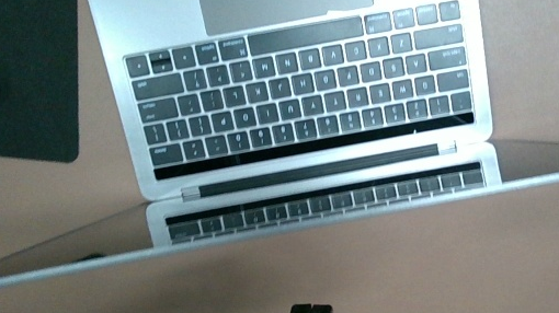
Q: For my lab report, what is the width of the keyboard seen at (x=293, y=91)?
(A) 7.4 in
(B) 13.9 in
(C) 3.9 in
(D) 26.2 in
A: C
Q: Please estimate the real-world length of the keyboard seen at (x=293, y=91), taking its longest visible dimension.
(A) 10.7 in
(B) 7.6 in
(C) 5.3 in
A: A
